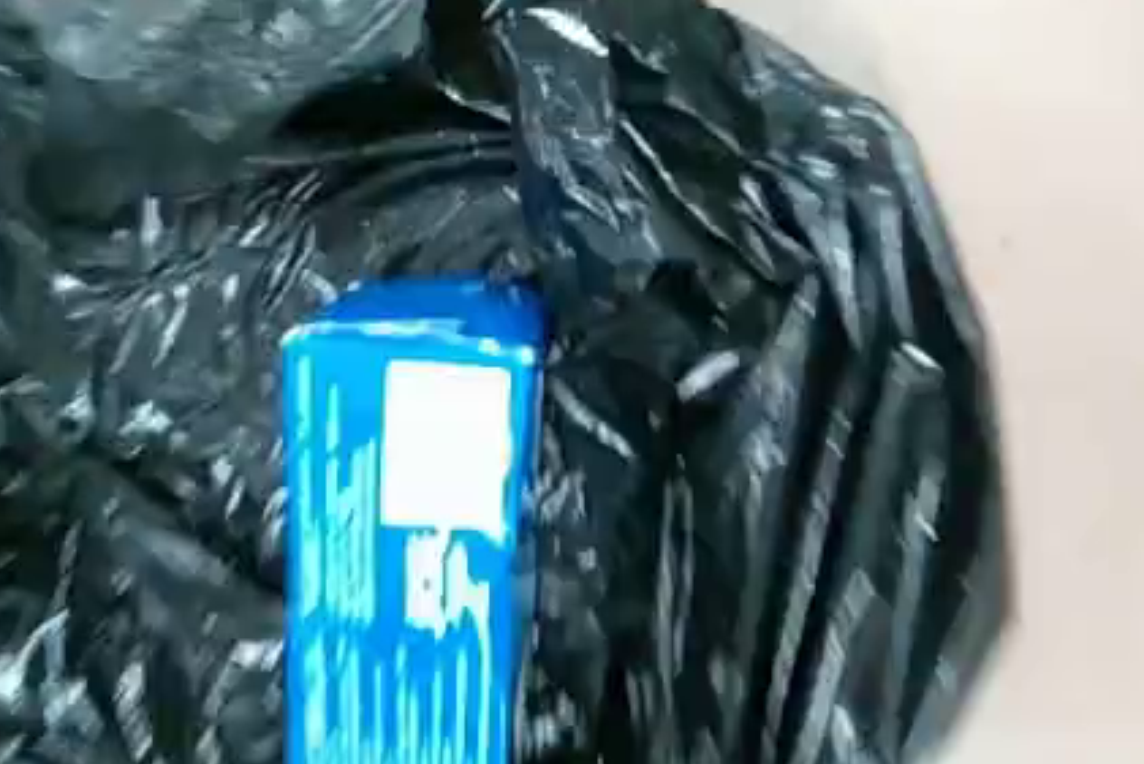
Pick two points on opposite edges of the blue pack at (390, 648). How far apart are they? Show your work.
True size ≈ 5.5 cm
Endpoints: (286, 648), (520, 648)
Size in the image = 520 - 286 = 234 px
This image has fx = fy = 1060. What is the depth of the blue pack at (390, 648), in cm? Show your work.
Distance from the camera = focal length · true size / size in the image = 1060 · 5.5 / 234 = 24.9 cm
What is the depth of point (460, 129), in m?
0.27
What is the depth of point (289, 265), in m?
0.28
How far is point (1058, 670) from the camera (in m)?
0.29
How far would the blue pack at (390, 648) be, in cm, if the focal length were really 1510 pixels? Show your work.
Distance from the camera = focal length · true size / size in the image = 1510 · 5.5 / 234 = 35.5 cm
